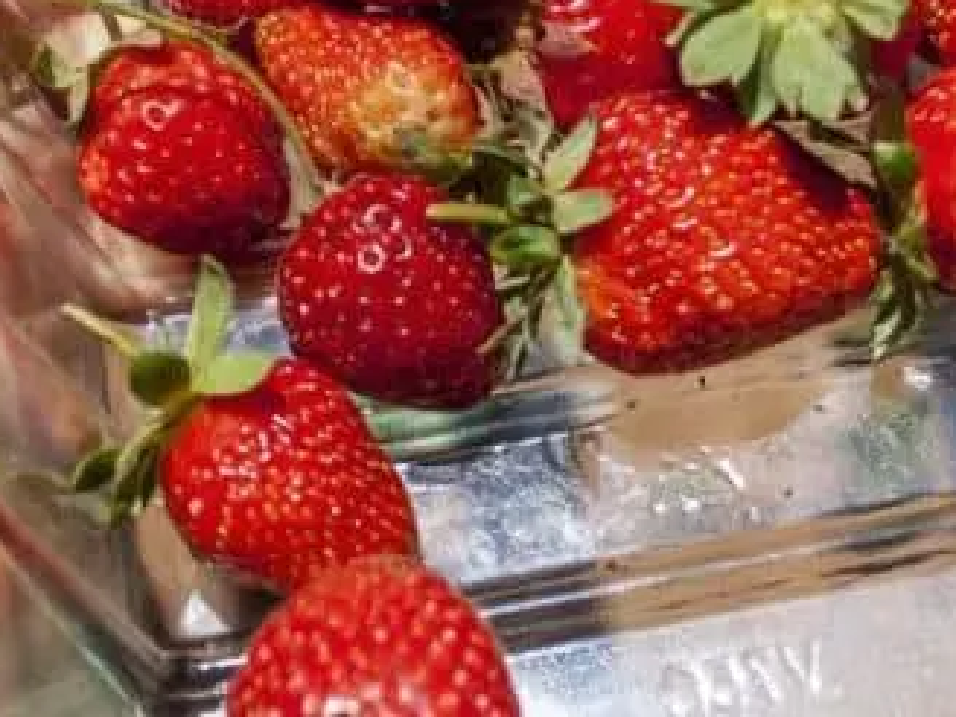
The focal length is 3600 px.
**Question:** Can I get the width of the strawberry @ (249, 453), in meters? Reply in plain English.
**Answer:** Something like 0.023m.

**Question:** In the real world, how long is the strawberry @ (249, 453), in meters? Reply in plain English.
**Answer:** Approximately 0.045m.

